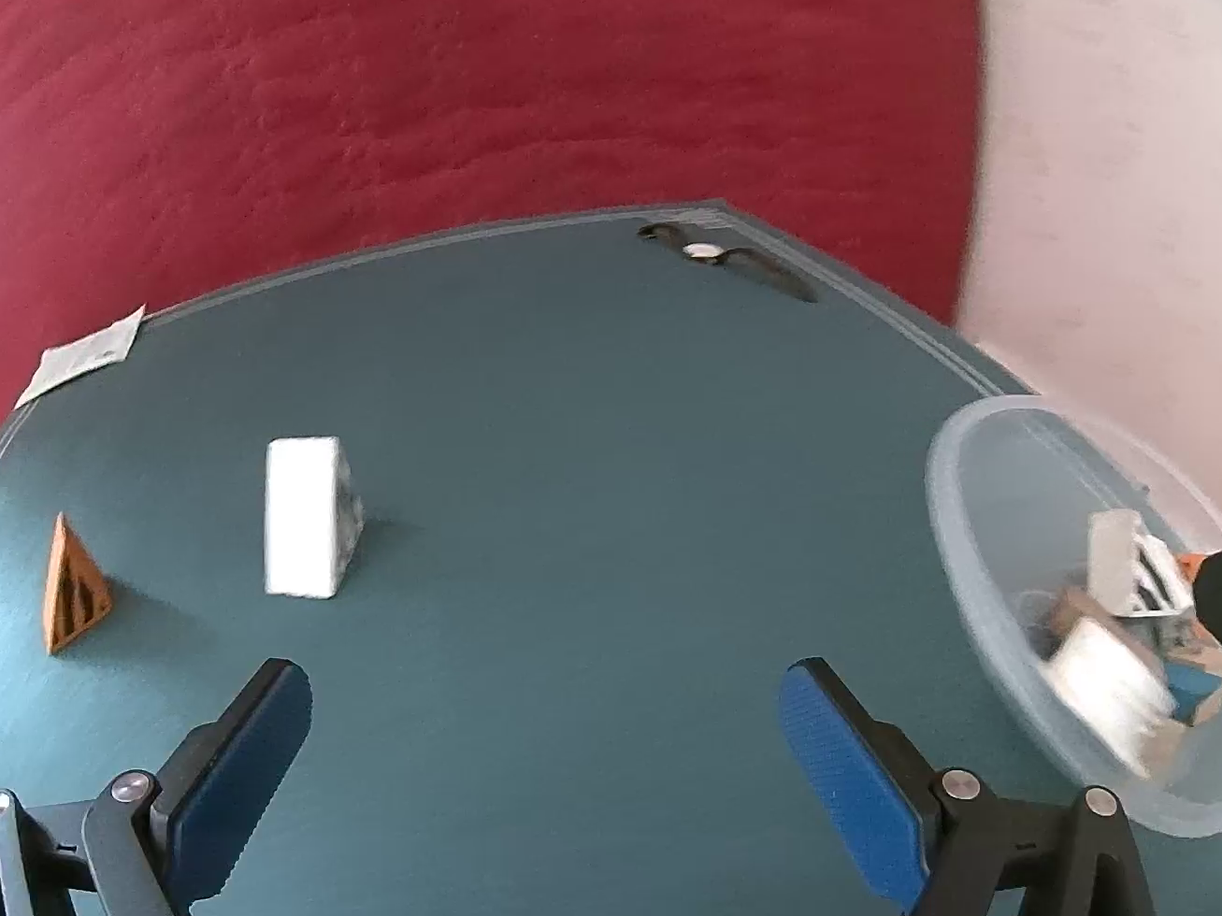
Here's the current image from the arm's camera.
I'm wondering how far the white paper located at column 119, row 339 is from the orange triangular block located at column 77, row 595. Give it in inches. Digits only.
14.6

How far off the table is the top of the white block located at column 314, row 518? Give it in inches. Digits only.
1.5

